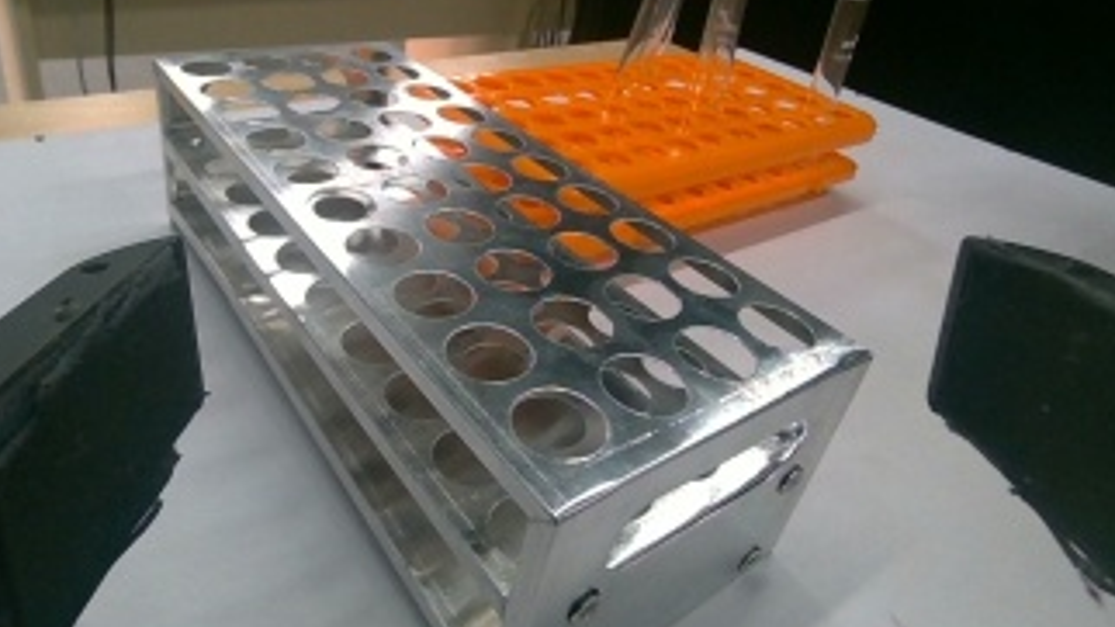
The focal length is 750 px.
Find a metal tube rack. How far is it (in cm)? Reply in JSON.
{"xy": [569, 396], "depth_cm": 15.0}
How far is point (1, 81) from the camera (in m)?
2.141
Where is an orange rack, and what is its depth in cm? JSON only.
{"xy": [711, 161], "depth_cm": 34.4}
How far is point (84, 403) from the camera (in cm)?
6.7
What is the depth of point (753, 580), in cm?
20.6
